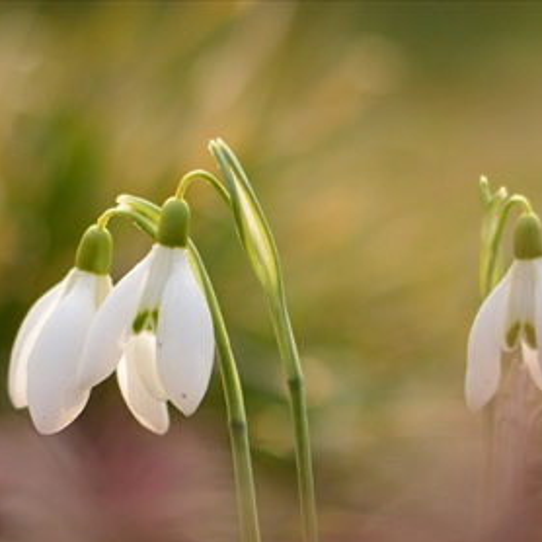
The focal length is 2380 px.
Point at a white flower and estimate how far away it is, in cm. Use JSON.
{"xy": [61, 340], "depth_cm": 31.1}
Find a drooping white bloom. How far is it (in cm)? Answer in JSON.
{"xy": [154, 332], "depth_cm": 30.9}
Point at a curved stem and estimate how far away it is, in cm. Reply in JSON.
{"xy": [291, 371], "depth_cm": 30.7}
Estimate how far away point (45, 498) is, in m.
0.354
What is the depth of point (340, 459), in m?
0.596
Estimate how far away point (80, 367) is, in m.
0.303
